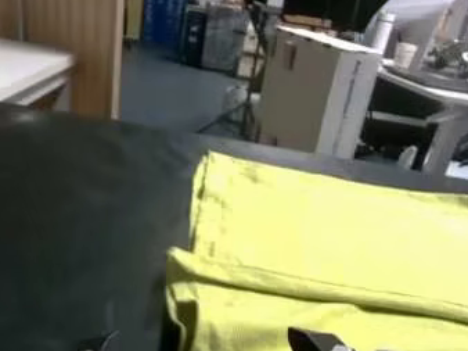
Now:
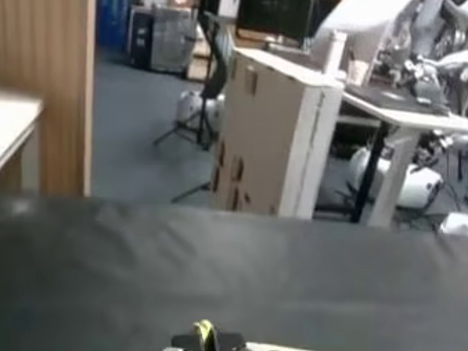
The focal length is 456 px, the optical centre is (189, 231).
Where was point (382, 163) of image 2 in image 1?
[429, 154]
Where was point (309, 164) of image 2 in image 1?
[342, 135]
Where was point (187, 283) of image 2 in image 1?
[172, 181]
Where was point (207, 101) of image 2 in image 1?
[251, 95]
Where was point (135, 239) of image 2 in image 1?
[130, 147]
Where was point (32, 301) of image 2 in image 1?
[12, 177]
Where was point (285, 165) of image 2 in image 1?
[317, 136]
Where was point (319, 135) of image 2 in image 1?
[353, 104]
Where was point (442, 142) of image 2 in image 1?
out of view
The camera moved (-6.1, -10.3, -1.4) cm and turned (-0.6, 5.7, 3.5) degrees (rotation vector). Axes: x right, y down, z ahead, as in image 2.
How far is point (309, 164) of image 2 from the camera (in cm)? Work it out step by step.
Same point in image 1: (342, 135)
Lens distortion: small
Without the rotation = (342, 135) rotated by (0.6, -5.7, -3.5) degrees = (287, 125)
Disparity in y = 125 - 164 = -39 px
Pixels from centre = 125 - 231 = -106 px
Depth = (focal length * move down - pixels from centre * move ahead) / disparity = (456 * (-10.3) - (-106) * (-1.4)) / (-39) = (-4696.8 - 148.4) / (-39) = -4845.2 / (-39) = 124.2 cm
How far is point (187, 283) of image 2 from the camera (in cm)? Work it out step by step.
Same point in image 1: (172, 181)
Lens distortion: small
Without the rotation = (172, 181) rotated by (0.6, -5.7, -3.5) degrees = (123, 178)
Disparity in y = 178 - 283 = -105 px
Pixels from centre = 178 - 231 = -53 px
Depth = (focal length * move down - pixels from centre * move ahead) / disparity = (456 * (-10.3) - (-53) * (-1.4)) / (-105) = (-4696.8 - 74.2) / (-105) = -4771 / (-105) = 45.4 cm
